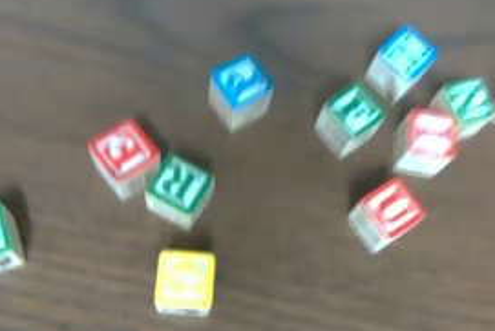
### Which way should a virtual pan shift the view, left or right, so that the red-faced cube at 126,154 drifts toward the edge?
a: left
b: right
b

### Was the camera aimed too far left to have the red-faced cube at 126,154 centred?
a: yes
b: no
b

